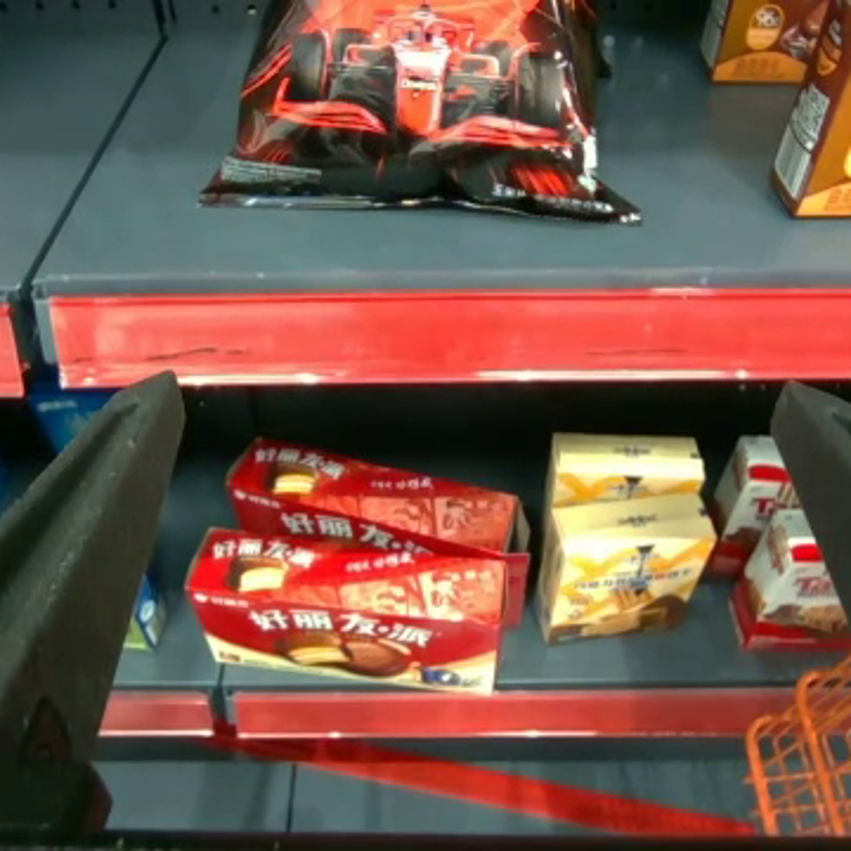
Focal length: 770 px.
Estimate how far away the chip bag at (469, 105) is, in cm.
36.5
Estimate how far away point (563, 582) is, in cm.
65.8
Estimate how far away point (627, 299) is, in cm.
36.6
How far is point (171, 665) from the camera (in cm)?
66.6
